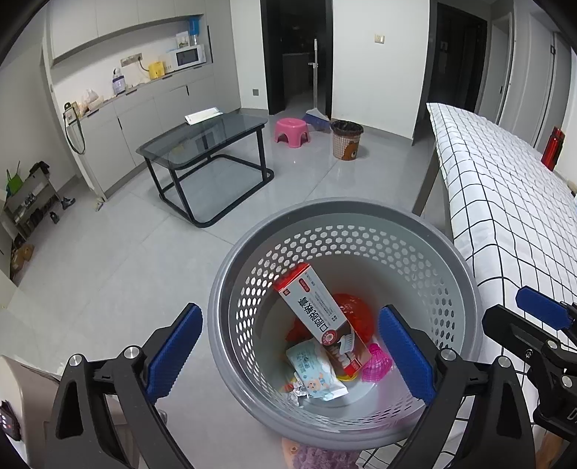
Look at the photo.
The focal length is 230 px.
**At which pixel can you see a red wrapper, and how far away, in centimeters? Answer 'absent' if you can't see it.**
(x=356, y=314), 33.8 cm

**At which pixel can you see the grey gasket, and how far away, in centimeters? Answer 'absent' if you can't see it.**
absent

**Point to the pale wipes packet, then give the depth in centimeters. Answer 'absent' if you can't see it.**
(x=317, y=373), 30.6 cm

